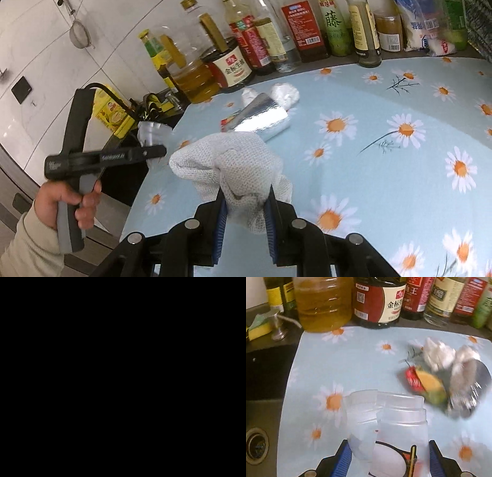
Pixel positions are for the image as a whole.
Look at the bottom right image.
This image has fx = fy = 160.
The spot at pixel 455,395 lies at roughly 18.6 centimeters from the camera.
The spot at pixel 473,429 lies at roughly 20.1 centimeters from the camera.
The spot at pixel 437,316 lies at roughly 32.3 centimeters from the camera.
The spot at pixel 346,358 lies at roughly 27.4 centimeters from the camera.
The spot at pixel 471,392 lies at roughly 18.2 centimeters from the camera.
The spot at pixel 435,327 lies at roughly 34.3 centimeters from the camera.
